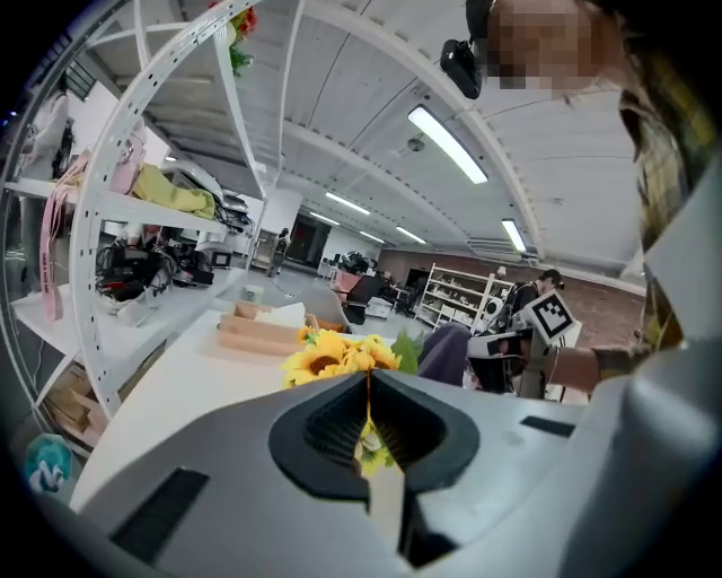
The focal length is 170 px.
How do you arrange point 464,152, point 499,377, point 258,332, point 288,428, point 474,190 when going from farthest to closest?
1. point 474,190
2. point 464,152
3. point 258,332
4. point 499,377
5. point 288,428

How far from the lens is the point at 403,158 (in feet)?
7.453

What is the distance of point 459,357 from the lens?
0.219 meters

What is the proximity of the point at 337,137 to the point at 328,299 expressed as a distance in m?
2.631

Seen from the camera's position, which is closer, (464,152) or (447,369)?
(447,369)

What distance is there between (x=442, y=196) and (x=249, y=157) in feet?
10.816

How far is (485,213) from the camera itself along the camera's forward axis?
277.8cm

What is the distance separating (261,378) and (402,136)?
2.778m

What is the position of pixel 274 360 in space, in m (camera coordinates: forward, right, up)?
(0.347, -0.202, -0.167)

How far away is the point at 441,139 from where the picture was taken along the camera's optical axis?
1.279 meters

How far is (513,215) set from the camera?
2328 millimetres

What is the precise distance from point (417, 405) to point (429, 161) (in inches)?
117.97

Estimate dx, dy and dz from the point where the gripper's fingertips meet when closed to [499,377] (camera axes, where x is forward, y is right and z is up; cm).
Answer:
(8.7, 19.5, -8.1)

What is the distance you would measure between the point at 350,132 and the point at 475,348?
3.005 meters

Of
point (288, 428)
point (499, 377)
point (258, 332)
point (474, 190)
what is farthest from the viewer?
point (474, 190)

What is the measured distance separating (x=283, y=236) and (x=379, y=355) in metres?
5.021

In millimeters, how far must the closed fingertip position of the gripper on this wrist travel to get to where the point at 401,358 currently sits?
126

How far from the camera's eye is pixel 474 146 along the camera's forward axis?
1.470m

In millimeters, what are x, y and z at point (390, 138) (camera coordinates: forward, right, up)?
(1912, 390, 2090)

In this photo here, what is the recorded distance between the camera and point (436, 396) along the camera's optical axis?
0.065 meters

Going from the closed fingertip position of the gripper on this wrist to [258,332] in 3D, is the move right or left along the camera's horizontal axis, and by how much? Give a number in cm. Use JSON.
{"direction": "left", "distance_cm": 23.9}

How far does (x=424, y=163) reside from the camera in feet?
7.199

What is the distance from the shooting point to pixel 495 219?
9.093ft

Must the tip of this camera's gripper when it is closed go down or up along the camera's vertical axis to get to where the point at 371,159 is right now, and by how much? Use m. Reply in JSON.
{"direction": "up", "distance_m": 2.277}

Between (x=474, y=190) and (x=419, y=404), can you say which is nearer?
(x=419, y=404)

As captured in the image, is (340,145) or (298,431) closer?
(298,431)

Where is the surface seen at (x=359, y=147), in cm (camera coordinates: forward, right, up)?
(230.5, -5.9, 228.3)
